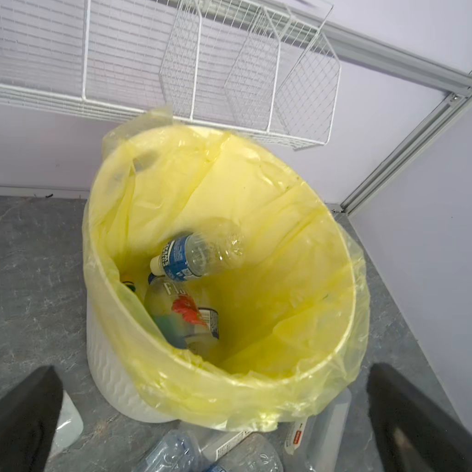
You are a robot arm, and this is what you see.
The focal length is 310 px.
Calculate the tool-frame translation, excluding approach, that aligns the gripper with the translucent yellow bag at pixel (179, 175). Left: 3.1 cm; down: 5.2 cm
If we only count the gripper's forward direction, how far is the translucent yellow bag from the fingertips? 30.5 cm
